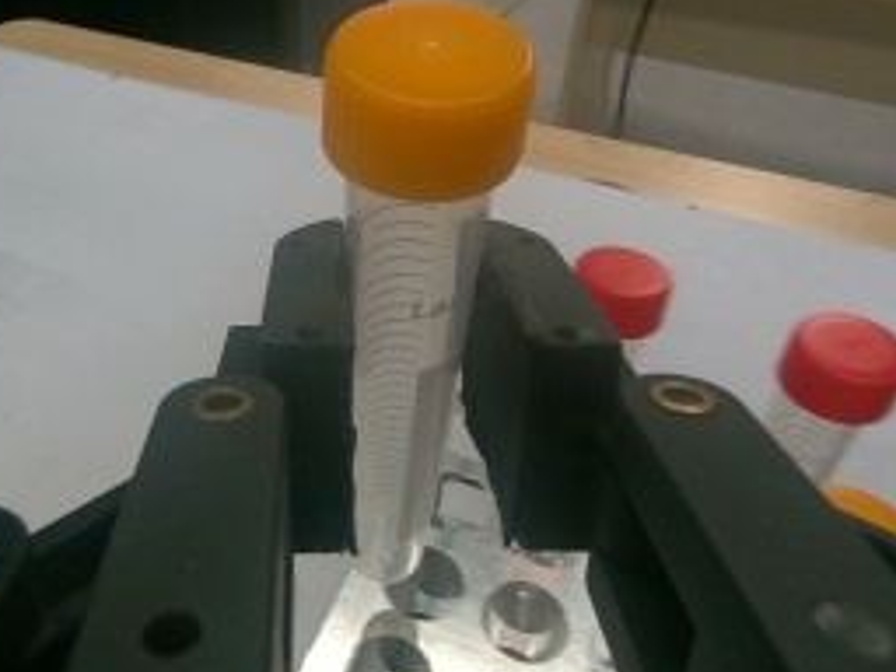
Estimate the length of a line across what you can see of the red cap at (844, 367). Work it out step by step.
True span ≈ 2.1 cm
Edges: (820, 416), (867, 322)
Span in pixels = √((867 - 820)² + (416 - 322)²) = 105 px
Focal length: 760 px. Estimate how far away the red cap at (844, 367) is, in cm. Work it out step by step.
Depth = focal length · true span / span in pixels = 760 · 2.1 / 105 = 15.2 cm
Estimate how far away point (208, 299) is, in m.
0.361
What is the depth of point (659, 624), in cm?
6.9
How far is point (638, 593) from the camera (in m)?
0.072
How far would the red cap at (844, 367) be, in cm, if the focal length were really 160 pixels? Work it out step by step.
Depth = focal length · true span / span in pixels = 160 · 2.1 / 105 = 3.2 cm
